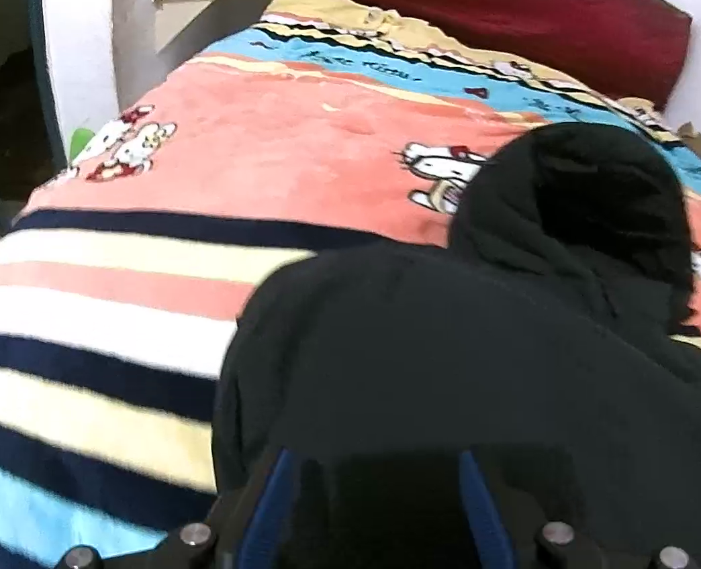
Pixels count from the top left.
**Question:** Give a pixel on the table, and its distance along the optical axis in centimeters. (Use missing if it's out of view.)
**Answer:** missing

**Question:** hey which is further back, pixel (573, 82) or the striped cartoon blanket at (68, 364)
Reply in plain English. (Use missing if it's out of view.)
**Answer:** Of the two, pixel (573, 82) and the striped cartoon blanket at (68, 364), the farther is pixel (573, 82).

